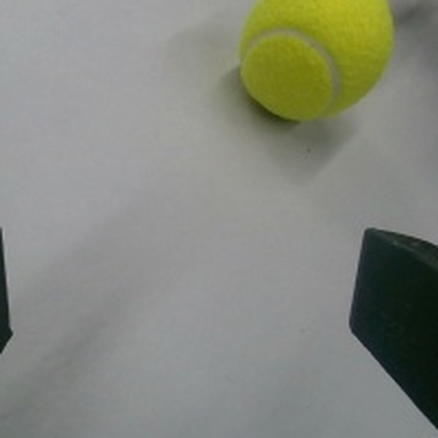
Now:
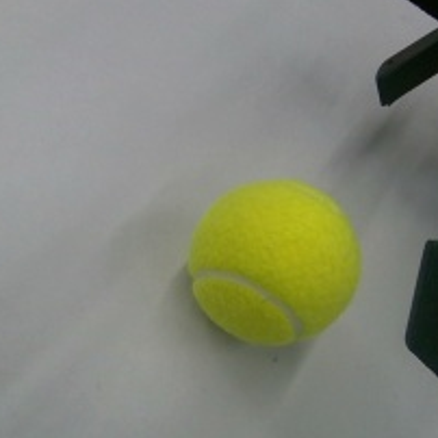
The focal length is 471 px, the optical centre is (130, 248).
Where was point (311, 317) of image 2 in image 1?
[348, 68]
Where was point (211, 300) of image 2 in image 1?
[260, 62]
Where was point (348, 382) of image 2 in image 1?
[372, 179]
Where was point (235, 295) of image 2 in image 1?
[283, 48]
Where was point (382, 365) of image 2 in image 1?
[404, 173]
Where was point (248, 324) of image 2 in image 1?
[292, 77]
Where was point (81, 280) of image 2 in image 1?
[143, 62]
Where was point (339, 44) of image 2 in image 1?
out of view
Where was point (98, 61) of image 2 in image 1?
out of view
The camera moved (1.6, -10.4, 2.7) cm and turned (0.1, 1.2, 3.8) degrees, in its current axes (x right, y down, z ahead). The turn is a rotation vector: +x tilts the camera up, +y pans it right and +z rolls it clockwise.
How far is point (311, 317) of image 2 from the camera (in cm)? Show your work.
Same point in image 1: (348, 68)
Lens distortion: small
Without the rotation = (348, 68) rotated by (-0.1, -1.2, -3.8) degrees = (324, 57)
Parallax in y = 57 - 317 = -260 px
Pixels from centre = 57 - 248 = -191 px
Depth = (focal length × move down - pixels from centre × move ahead) / parallax = (471 × (-10.4) - (-191) × 2.7) / (-260) = (-4898.4 - (-515.7)) / (-260) = -4382.7 / (-260) = 16.9 cm
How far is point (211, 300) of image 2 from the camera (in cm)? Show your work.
Same point in image 1: (260, 62)
Lens distortion: small
Without the rotation = (260, 62) rotated by (-0.1, -1.2, -3.8) degrees = (237, 56)
Parallax in y = 56 - 300 = -244 px
Pixels from centre = 56 - 248 = -192 px
Depth = (focal length × move down - pixels from centre × move ahead) / parallax = (471 × (-10.4) - (-192) × 2.7) / (-244) = (-4898.4 - (-518.4)) / (-244) = -4380 / (-244) = 18.0 cm
